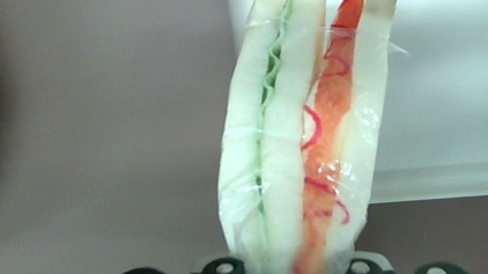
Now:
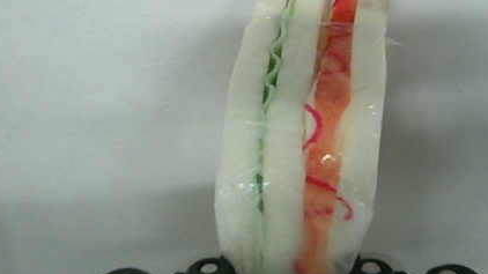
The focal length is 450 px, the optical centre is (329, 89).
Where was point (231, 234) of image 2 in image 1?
moved
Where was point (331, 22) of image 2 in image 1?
moved
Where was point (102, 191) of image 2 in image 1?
hidden
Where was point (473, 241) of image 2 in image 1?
out of view
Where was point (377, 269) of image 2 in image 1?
on the gripper
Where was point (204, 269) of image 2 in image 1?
on the gripper
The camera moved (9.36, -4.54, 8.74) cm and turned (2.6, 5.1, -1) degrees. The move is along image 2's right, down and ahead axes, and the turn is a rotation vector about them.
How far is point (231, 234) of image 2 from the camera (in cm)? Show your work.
In image 1: it moved, so can't triangulate
Depth ≈ 11.9 cm
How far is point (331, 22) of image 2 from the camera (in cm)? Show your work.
In image 1: it moved, so can't triangulate
Depth ≈ 14.7 cm
